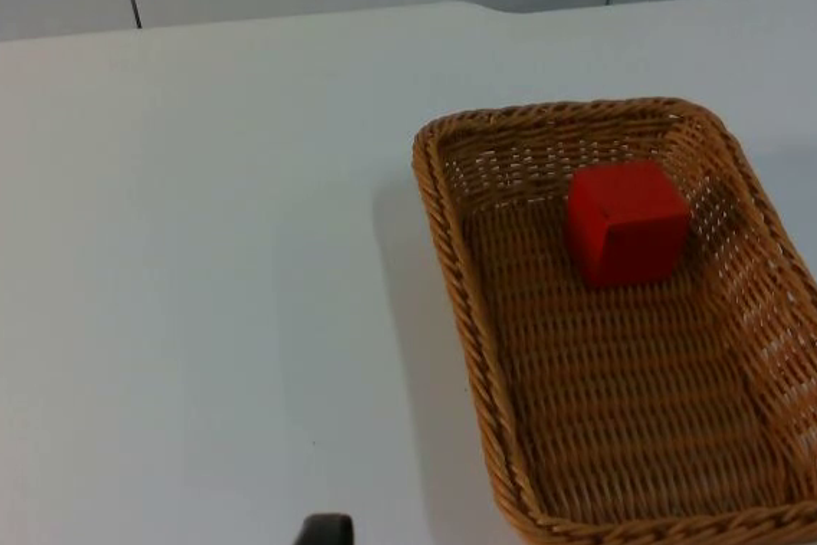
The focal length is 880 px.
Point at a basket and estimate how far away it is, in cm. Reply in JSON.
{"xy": [655, 416], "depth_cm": 45.8}
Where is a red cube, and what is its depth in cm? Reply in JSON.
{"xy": [626, 227], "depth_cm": 47.6}
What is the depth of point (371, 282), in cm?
54.0
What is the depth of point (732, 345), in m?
0.484
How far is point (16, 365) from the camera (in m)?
0.502
